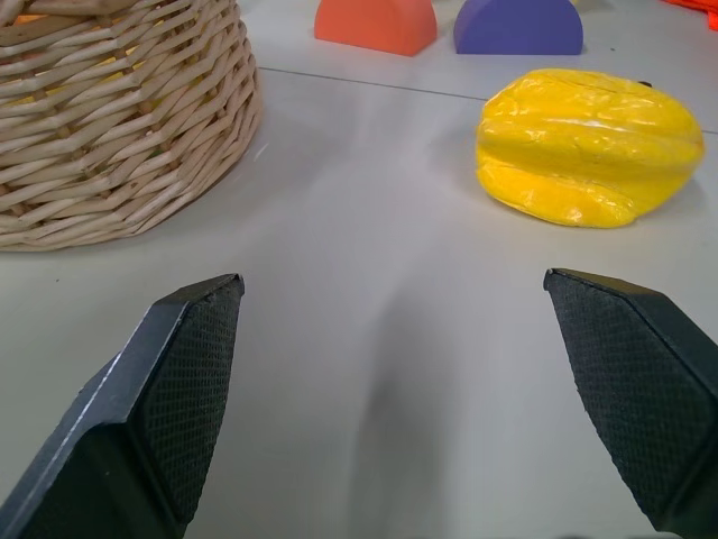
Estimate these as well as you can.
Please report the distance between the lens and the surface at (198, 183).
200 millimetres

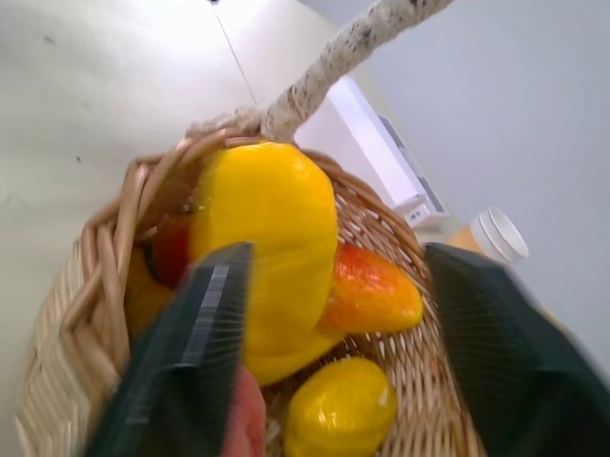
Please report the distance between the lens and the surface at (159, 169).
130 millimetres

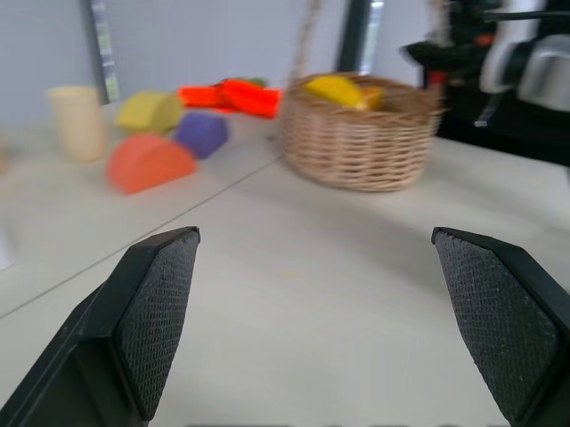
Please report the distance between the lens and the surface at (528, 302).
65 millimetres

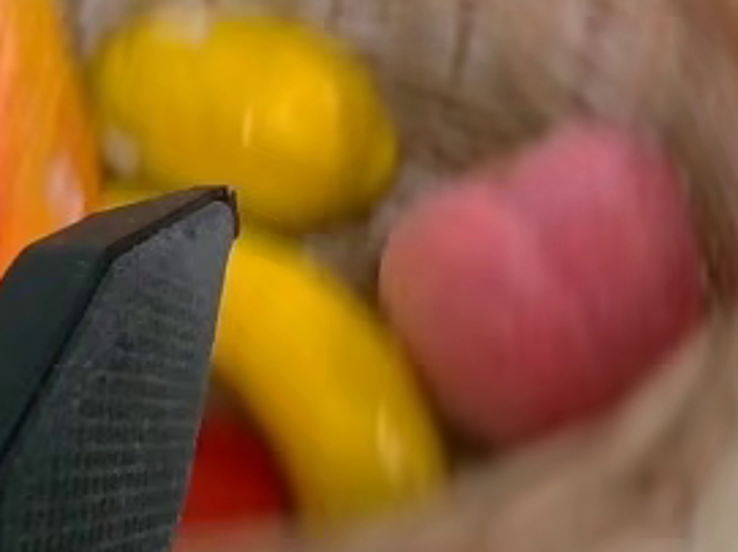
Please report the distance between the lens and the surface at (36, 129).
213 millimetres

